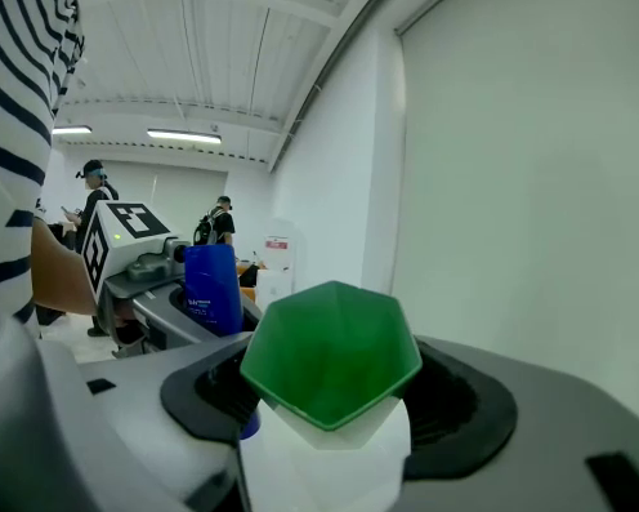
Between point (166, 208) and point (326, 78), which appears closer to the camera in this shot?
point (326, 78)

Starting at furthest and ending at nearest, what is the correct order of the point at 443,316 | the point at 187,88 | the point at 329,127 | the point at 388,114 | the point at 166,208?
the point at 166,208 → the point at 187,88 → the point at 329,127 → the point at 388,114 → the point at 443,316

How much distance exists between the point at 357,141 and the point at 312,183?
2.252 ft

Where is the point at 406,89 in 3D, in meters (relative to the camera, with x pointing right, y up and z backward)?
(0.445, 0.857, -0.740)

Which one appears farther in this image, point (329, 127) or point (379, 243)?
point (329, 127)

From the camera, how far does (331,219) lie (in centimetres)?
109.3

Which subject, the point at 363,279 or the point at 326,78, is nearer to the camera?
the point at 363,279

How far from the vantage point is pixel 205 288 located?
0.149 m

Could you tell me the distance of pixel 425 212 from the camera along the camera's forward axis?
676 millimetres

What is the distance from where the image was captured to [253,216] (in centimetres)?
425.0

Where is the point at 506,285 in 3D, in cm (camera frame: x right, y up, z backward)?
(50.3, -9.4, -39.7)

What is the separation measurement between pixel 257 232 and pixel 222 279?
4397mm

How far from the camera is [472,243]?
502mm

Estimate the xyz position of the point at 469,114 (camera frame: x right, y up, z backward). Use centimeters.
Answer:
(52.6, 48.9, -46.4)

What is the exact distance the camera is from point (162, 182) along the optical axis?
3.569 m

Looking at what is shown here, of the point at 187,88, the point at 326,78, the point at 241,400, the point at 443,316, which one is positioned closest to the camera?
the point at 241,400

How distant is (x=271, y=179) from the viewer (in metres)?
4.307

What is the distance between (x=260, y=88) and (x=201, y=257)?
2.645 meters

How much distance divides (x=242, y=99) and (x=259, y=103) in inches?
9.03

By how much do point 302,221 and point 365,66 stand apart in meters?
1.243

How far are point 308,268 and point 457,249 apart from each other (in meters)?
1.027

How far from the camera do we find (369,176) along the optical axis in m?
0.764

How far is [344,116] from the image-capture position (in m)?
1.027
